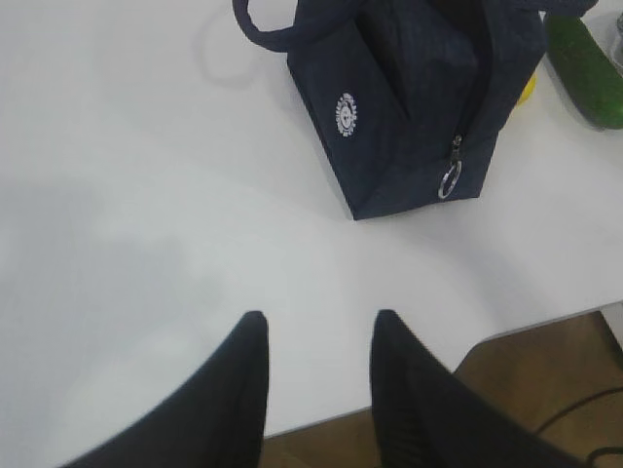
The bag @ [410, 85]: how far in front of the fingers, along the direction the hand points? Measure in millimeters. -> Approximately 217 millimeters
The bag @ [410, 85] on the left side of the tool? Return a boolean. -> False
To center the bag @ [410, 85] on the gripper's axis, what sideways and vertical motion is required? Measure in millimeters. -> Right by 59 millimeters, up by 42 millimeters
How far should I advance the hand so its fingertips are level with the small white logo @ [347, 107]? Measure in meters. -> Approximately 0.290 meters
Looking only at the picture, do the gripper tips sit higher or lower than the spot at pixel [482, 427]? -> Higher
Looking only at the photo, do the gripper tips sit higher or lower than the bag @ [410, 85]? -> Lower
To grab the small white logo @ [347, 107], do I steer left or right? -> Right
